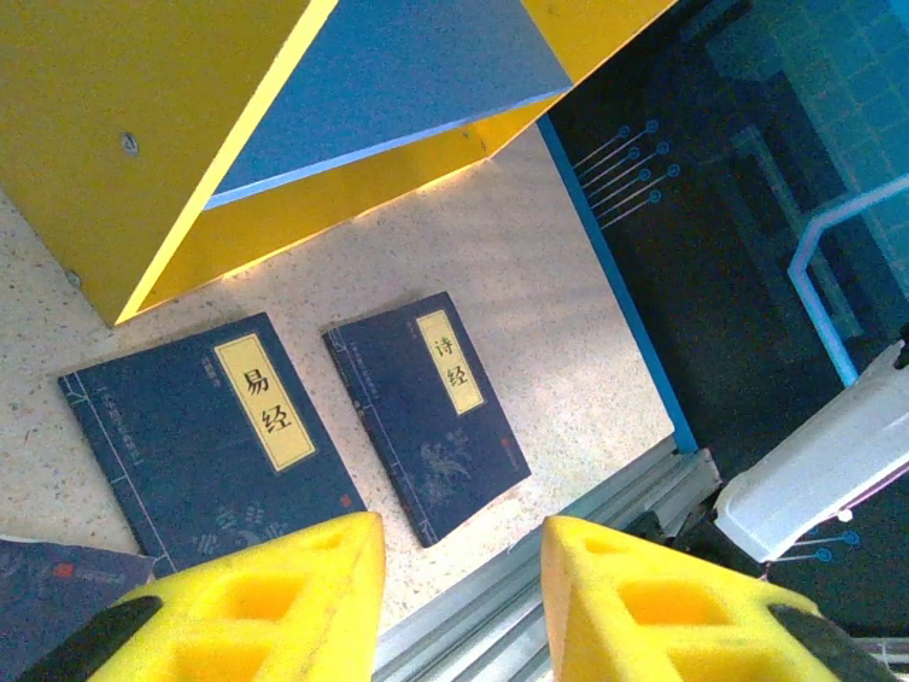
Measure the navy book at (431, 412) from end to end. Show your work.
Physical size ≈ 18.3 cm
Edges: (384, 312), (477, 510)
Apparent size = √((477 - 384)² + (510 - 312)²) = 219 px
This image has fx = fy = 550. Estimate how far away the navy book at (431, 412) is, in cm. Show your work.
Depth = focal length × physical size / apparent size = 550 × 18.3 / 219 = 46.0 cm
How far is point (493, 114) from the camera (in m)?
0.466
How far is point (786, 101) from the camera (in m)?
0.680
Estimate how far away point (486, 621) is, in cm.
44.3
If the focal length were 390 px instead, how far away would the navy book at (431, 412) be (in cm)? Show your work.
Depth = focal length × physical size / apparent size = 390 × 18.3 / 219 = 32.6 cm
